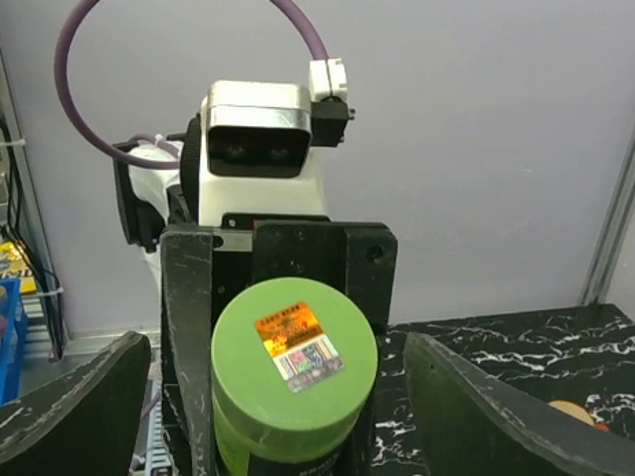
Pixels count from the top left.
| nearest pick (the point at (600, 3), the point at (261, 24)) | The point at (261, 24) |
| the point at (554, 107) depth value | 35.1 inches |
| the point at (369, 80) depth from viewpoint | 30.9 inches |
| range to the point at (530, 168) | 37.4 inches |
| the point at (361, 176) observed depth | 34.2 inches |
